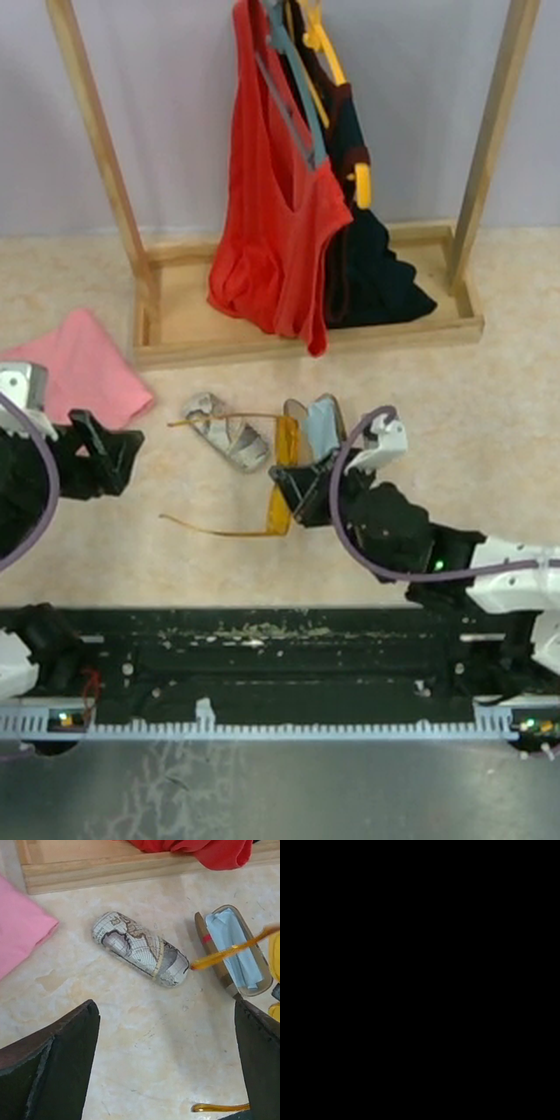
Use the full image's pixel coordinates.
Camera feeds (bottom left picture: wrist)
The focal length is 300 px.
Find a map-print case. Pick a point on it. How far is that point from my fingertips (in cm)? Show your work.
Where the fingertips would meet: at (167, 1008), depth ~ 14.9 cm
Map-print case: at (140, 948), depth ~ 43.6 cm
Ahead = object depth - fingertip depth = 43.6 - 14.9 = 28.7 cm
Right of the fingertips ~ -3.7 cm
Down from the fingertips ~ -5.1 cm
Total distance = sqrt(ahead**2 + right**2 + down**2) = sqrt(28.7**2 + (-3.7)**2 + (-5.1)**2) = 29.4 cm
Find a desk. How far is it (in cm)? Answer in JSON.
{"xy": [146, 1030], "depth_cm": 43.5}
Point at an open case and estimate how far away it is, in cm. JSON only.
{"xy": [201, 931], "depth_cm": 46.4}
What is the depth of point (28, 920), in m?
0.41
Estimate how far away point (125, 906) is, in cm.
50.1
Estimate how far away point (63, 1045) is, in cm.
9.9
